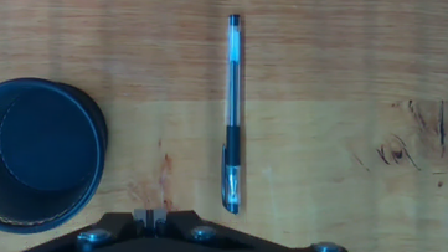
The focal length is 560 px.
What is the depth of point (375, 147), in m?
0.413
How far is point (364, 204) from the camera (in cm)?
41.2
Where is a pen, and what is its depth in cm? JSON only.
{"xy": [232, 199], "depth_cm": 41.0}
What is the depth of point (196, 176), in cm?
41.0
